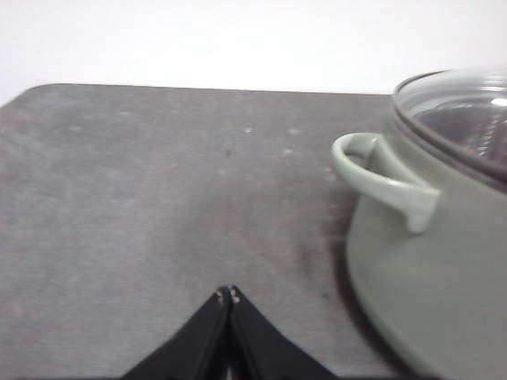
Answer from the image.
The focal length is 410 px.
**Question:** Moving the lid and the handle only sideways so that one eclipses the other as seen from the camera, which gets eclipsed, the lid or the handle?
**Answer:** the lid

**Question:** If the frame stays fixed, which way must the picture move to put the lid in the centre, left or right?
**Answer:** left

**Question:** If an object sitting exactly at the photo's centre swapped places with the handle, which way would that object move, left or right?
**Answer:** right

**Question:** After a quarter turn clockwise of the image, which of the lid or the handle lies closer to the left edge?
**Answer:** the handle

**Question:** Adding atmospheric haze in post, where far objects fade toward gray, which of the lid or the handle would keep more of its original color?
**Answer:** the handle

